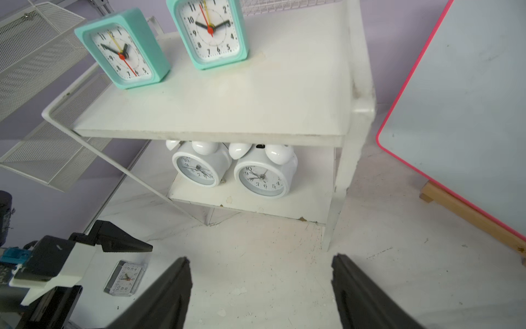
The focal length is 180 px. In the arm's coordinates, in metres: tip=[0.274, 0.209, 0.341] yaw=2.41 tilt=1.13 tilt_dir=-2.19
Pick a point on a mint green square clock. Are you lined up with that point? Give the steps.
Mint green square clock: at (117, 38)
Going straight down, the gripper lands at: (301, 300)
Offset right in the image ≈ -0.133 m
Offset up in the image ≈ 0.184 m
Image right, in the arm's axes = (cos(yaw), sin(yaw)) = (cos(2.41), sin(2.41)) = (-0.744, 0.668)
Image up, in the arm's axes = (-sin(yaw), cos(yaw)) = (-0.668, -0.744)
Move = offset right × image right + offset up × image up = -0.133 × (-0.744, 0.668) + 0.184 × (-0.668, -0.744) = (-0.024, -0.226) m
New position = tip + move = (0.274, 0.209) + (-0.024, -0.226) = (0.250, -0.017) m
Length of the move = √((-0.024)² + (-0.226)²) = 0.227 m
Lined up (within 0.02 m)? 0.227 ≥ 0.02, so no
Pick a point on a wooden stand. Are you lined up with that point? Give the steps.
Wooden stand: at (431, 192)
Going straight down, the gripper lands at: (301, 300)
Offset right in the image ≈ 0.266 m
Offset up in the image ≈ 0.153 m
Image right, in the arm's axes = (cos(yaw), sin(yaw)) = (cos(2.41), sin(2.41)) = (-0.744, 0.668)
Image up, in the arm's axes = (-sin(yaw), cos(yaw)) = (-0.668, -0.744)
Move = offset right × image right + offset up × image up = 0.266 × (-0.744, 0.668) + 0.153 × (-0.668, -0.744) = (-0.300, 0.064) m
New position = tip + move = (0.274, 0.209) + (-0.300, 0.064) = (-0.026, 0.273) m
Length of the move = √((-0.300)² + 0.064²) = 0.307 m
Lined up (within 0.02 m)? 0.307 ≥ 0.02, so no
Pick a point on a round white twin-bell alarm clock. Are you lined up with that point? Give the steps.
Round white twin-bell alarm clock: at (201, 160)
Going straight down, the gripper lands at: (301, 300)
Offset right in the image ≈ -0.106 m
Offset up in the image ≈ 0.142 m
Image right, in the arm's axes = (cos(yaw), sin(yaw)) = (cos(2.41), sin(2.41)) = (-0.744, 0.668)
Image up, in the arm's axes = (-sin(yaw), cos(yaw)) = (-0.668, -0.744)
Move = offset right × image right + offset up × image up = -0.106 × (-0.744, 0.668) + 0.142 × (-0.668, -0.744) = (-0.016, -0.176) m
New position = tip + move = (0.274, 0.209) + (-0.016, -0.176) = (0.258, 0.033) m
Length of the move = √((-0.016)² + (-0.176)²) = 0.177 m
Lined up (within 0.02 m)? 0.177 ≥ 0.02, so no
